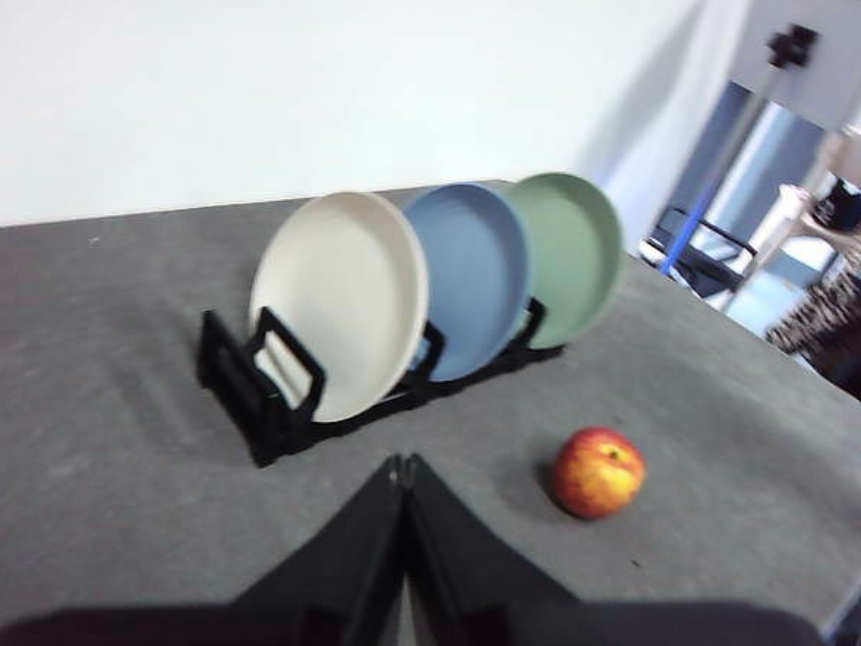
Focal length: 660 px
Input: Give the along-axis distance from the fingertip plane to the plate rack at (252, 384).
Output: 36.7 centimeters
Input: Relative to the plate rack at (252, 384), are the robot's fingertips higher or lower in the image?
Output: lower
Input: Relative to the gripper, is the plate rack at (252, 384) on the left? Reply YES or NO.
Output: YES
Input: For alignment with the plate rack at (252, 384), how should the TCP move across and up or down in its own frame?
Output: 11.9 centimeters to the left and 14.4 centimeters down
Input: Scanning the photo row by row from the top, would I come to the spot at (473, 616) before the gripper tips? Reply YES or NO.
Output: NO
